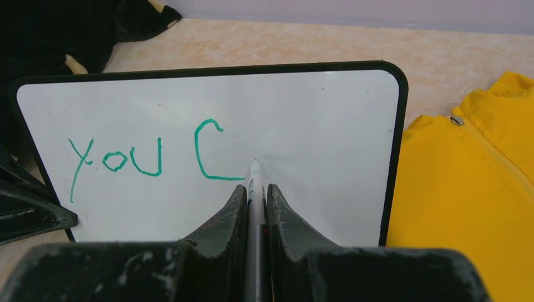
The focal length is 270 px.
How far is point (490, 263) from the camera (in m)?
0.246
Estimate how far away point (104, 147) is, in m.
0.224
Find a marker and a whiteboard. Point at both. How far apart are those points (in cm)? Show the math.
Marker: at (256, 217), depth ≈ 11.2 cm
Whiteboard: at (158, 126), depth ≈ 21.1 cm
Offset in the image plane ≈ 9.3 cm
Depth offset = 21.1 - 11.2 = 9.9 cm
Straight-line distance = √(offset in the image plane² + depth offset²) = √(9.3² + 9.9²) = 13.6 cm
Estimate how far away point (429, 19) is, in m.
0.476
